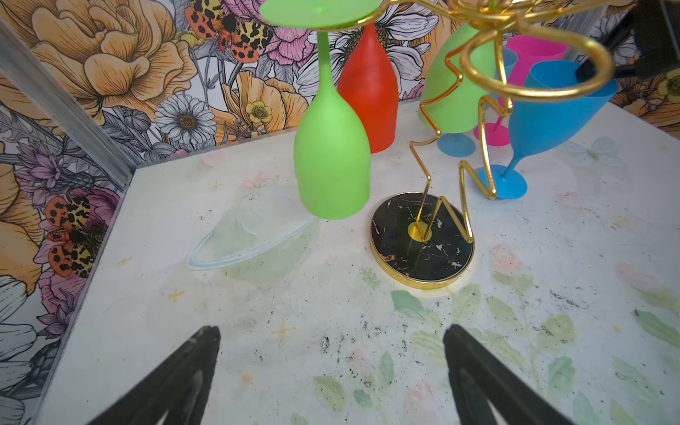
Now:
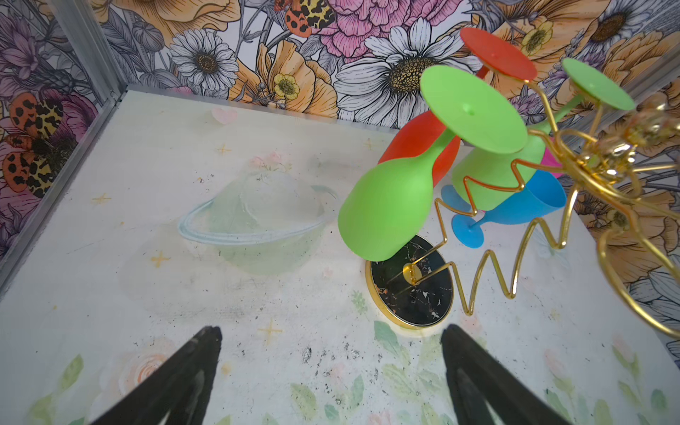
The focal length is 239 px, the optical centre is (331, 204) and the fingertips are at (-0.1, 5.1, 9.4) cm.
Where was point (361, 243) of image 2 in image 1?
[320, 204]
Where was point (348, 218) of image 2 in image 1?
[304, 186]
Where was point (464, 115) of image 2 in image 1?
[316, 15]
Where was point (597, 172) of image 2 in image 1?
[505, 9]
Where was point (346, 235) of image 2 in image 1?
[308, 204]
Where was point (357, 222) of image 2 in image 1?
[309, 185]
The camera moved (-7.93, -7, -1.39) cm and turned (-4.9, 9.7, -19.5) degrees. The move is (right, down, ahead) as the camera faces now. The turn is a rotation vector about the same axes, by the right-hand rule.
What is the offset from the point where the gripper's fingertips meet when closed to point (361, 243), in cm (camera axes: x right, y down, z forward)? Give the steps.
Match in image 1: (320, 204)
Lens distortion: small
Without the rotation = (320, 204) rotated by (4.9, -9.7, 19.5) degrees = (284, 173)
Parallax in x = 284 - 361 = -77 px
Pixels from centre = 284 - 331 = -47 px
Depth = (focal length * move right - pixels from centre * move ahead) / parallax = (239 * (-7.93) - (-47) * (-1.39)) / (-77) = (-1895.27 - 65.33) / (-77) = -1960.6 / (-77) = 25.5 cm
Right of the camera ≈ 3.1 cm
Down from the camera ≈ 3.9 cm
From the fingertips = (right, down, depth) - fingertips = (3.1, 3.9, 25.5) - (-0.1, 5.1, 9.4) = (3.2, -1.2, 16.1) cm
Between the fingers? no
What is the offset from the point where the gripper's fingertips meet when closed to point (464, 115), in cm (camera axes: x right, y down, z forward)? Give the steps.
Match in image 1: (316, 15)
Lens distortion: small
Without the rotation = (316, 15) rotated by (4.9, -9.7, 19.5) degrees = (346, -21)
Parallax in y = -21 - 115 = -136 px
Pixels from centre = -21 - 204 = -225 px
Depth = (focal length * move down - pixels from centre * move ahead) / parallax = (239 * (-7) - (-225) * (-1.39)) / (-136) = (-1673 - 312.75) / (-136) = -1985.75 / (-136) = 14.6 cm
Right of the camera ≈ 8.1 cm
Down from the camera ≈ -5.1 cm
From the fingertips = (right, down, depth) - fingertips = (8.1, -5.1, 14.6) - (-0.1, 5.1, 9.4) = (8.2, -10.2, 5.2) cm
Between the fingers? no
